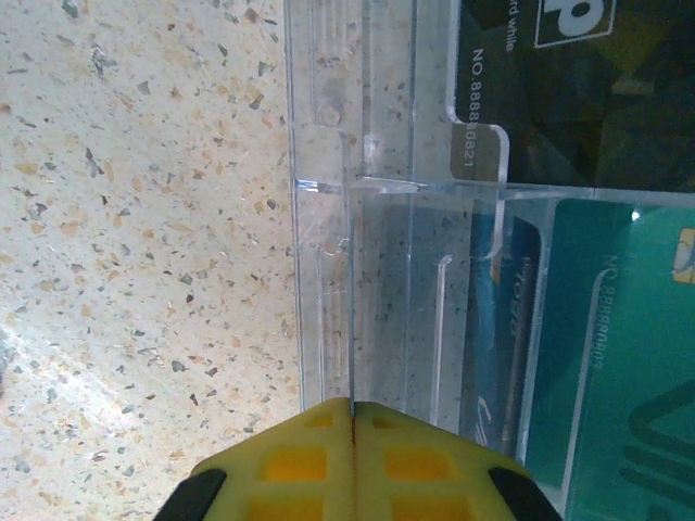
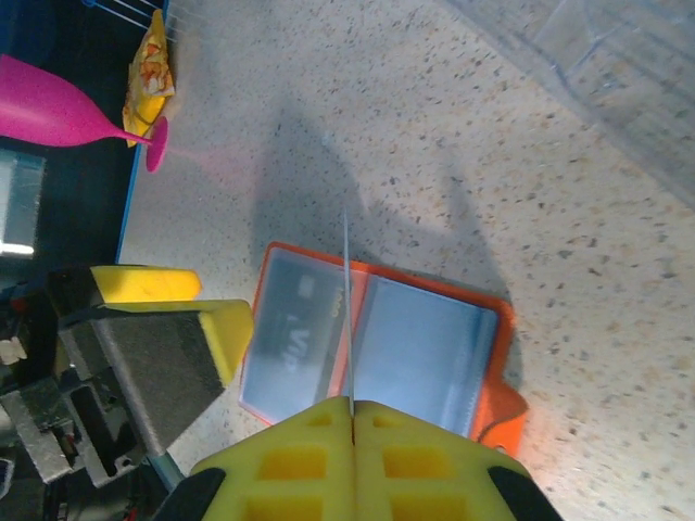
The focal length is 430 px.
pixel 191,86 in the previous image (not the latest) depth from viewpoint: 10.8 centimetres
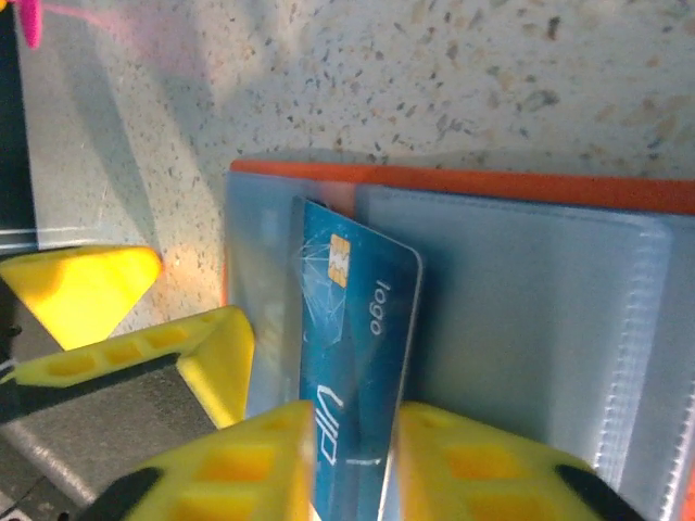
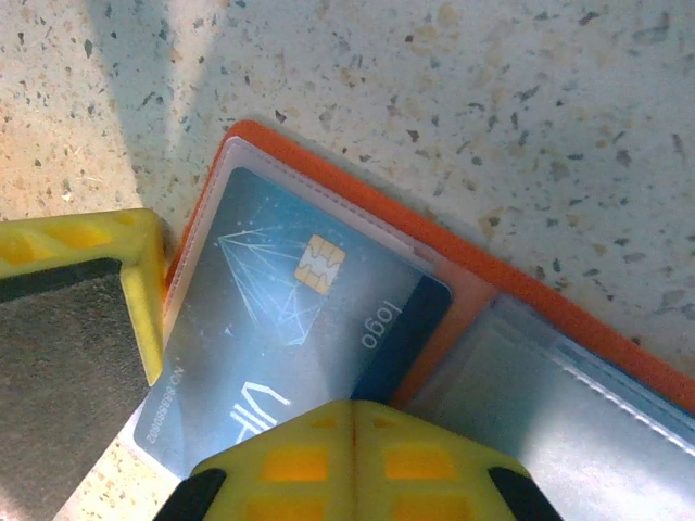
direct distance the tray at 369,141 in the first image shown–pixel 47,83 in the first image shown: 8.1 centimetres
